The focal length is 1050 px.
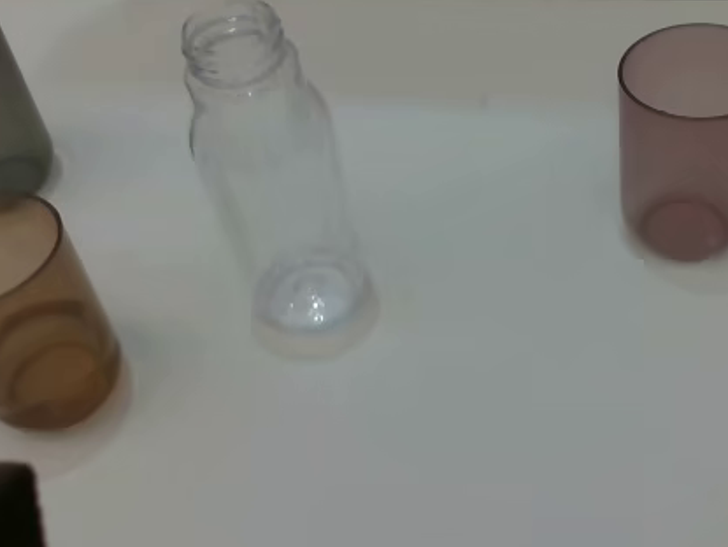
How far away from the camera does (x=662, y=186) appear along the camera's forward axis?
464 mm

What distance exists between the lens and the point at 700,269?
0.494 m

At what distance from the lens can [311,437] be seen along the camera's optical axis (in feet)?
1.528

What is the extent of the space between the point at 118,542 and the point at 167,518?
0.021 m

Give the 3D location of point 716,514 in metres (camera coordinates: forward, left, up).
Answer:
(0.408, -0.136, -0.093)

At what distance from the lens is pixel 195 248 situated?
22.14 inches

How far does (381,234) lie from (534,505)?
17.7cm

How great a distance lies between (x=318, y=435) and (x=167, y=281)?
5.26 inches

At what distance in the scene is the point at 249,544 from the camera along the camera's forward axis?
43.7 cm

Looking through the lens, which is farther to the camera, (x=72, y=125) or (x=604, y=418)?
(x=72, y=125)

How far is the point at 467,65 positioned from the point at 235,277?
0.207 m

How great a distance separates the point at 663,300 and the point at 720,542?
0.124 meters

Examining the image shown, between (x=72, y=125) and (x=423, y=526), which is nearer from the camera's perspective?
(x=423, y=526)

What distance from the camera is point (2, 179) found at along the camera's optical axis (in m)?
0.598

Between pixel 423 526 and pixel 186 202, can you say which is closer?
pixel 423 526

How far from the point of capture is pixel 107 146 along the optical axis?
0.635 m

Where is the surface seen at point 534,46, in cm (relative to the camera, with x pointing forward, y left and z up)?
(64.5, -10.5, 14.0)

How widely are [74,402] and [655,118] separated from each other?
284 millimetres

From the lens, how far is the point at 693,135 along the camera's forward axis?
435mm

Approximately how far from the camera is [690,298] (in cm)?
48.3

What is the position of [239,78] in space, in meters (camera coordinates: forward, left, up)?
(0.405, 0.048, 0.075)
